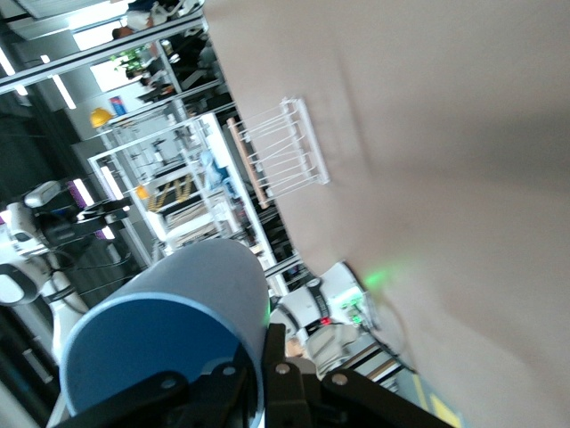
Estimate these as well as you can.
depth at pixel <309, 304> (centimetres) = 103.1
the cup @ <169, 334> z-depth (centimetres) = 18.9
